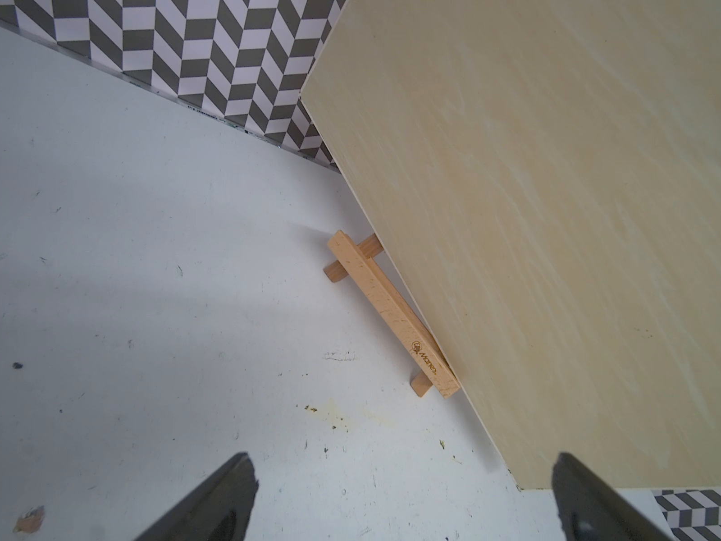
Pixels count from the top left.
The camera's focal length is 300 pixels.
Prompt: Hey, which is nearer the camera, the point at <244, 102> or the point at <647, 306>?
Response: the point at <647, 306>

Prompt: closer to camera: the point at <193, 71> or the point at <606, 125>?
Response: the point at <606, 125>

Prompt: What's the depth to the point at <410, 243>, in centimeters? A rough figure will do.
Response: 30 centimetres

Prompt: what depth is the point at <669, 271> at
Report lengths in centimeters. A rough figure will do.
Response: 17 centimetres

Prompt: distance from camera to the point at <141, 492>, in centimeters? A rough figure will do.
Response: 19 centimetres

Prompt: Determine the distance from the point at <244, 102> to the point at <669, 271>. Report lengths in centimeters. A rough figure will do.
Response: 46 centimetres

